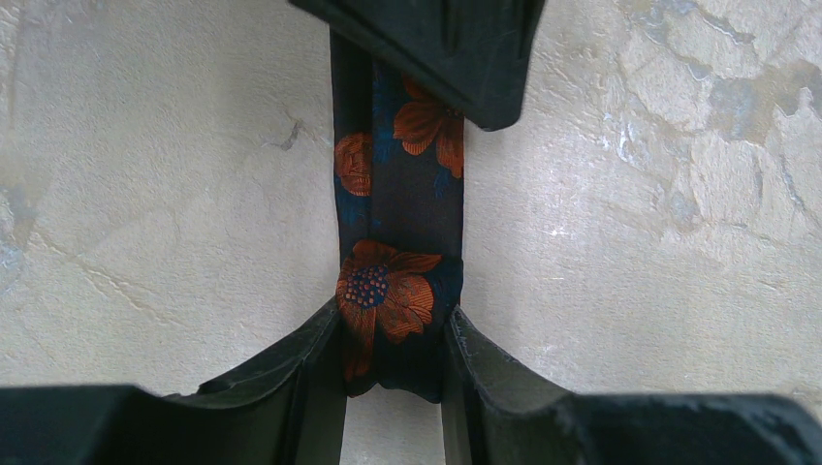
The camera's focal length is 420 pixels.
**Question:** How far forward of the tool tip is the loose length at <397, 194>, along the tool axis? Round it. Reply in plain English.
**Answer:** The loose length at <397, 194> lies ahead of the gripper tips, along the gripper axis, by 1 in.

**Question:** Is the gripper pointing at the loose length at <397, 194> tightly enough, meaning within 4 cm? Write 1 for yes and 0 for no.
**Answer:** 1

